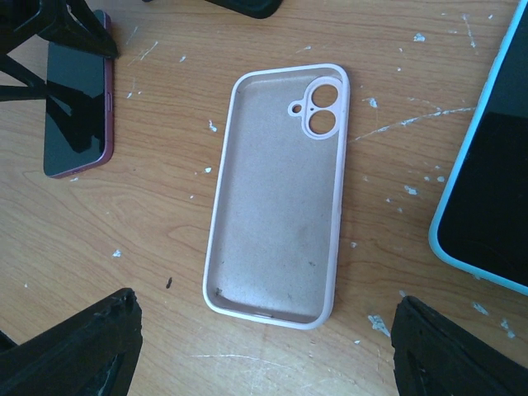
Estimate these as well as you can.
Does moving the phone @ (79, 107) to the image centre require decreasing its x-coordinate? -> no
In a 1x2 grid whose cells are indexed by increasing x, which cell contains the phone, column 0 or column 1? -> column 0
